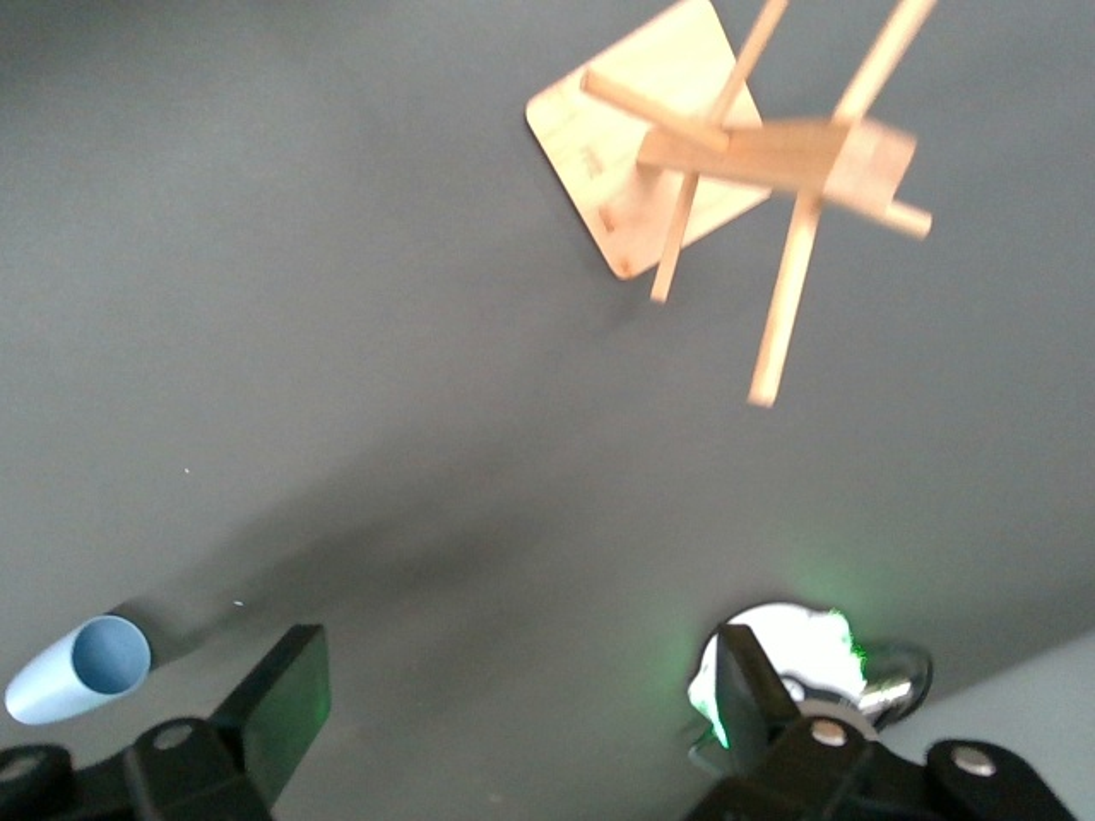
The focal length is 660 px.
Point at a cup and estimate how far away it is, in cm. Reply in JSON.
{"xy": [100, 662], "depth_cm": 62.8}
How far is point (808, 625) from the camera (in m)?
0.705
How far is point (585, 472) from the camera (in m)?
0.646
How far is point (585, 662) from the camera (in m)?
0.735
